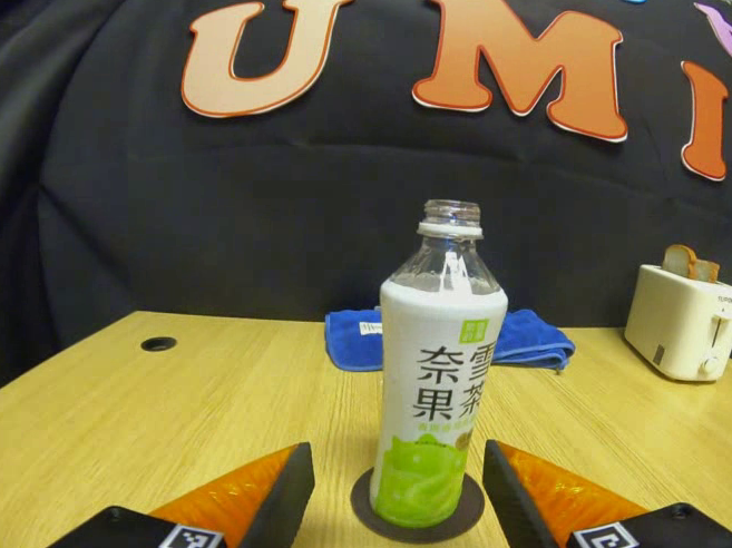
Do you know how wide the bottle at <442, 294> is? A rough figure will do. 5 centimetres
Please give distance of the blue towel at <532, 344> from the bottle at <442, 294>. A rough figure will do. 40 centimetres
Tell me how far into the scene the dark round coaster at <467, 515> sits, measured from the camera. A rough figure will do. 21 centimetres
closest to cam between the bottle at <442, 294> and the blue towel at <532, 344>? the bottle
